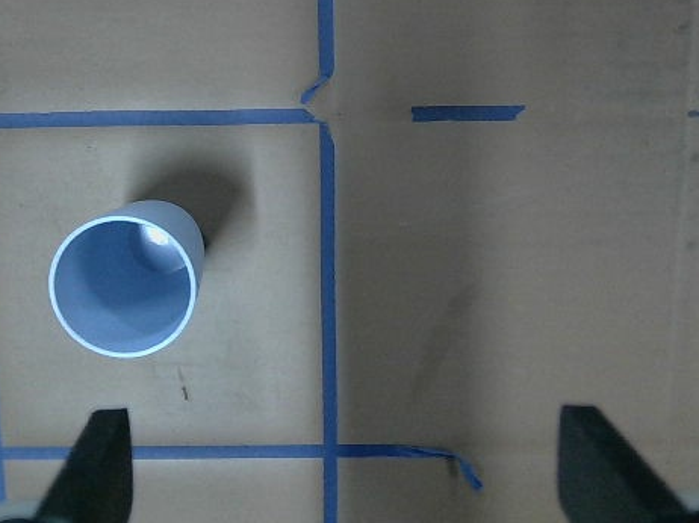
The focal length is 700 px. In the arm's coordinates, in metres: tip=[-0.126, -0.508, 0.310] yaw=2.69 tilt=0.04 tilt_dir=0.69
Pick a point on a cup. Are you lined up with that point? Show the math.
Cup: pixel (124, 277)
Where the gripper would land: (321, 182)
Error right in the image ≈ -0.130 m
Error up in the image ≈ -0.060 m
Image right, in the arm's axes = (cos(yaw), sin(yaw)) = (cos(2.69), sin(2.69)) = (-0.900, 0.436)
Image up, in the arm's axes = (-sin(yaw), cos(yaw)) = (-0.436, -0.900)
Move = error right × image right + error up × image up = -0.130 × (-0.900, 0.436) + (-0.060) × (-0.436, -0.900) = (0.143, -0.003) m
Target = tip + move = (-0.126, -0.508) + (0.143, -0.003) = (0.017, -0.511) m
Distance to move = √(0.143² + (-0.003)²) = 0.143 m
Lined up (within 0.02 m)? 0.143 ≥ 0.02, so no
